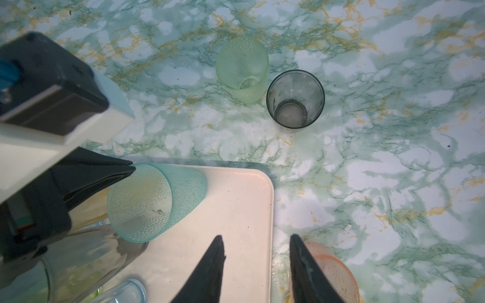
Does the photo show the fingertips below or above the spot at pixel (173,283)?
above
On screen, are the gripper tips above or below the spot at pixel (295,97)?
below
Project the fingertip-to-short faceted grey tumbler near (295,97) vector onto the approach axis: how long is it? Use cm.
about 22.8 centimetres
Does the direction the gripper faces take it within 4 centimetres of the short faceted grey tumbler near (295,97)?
no
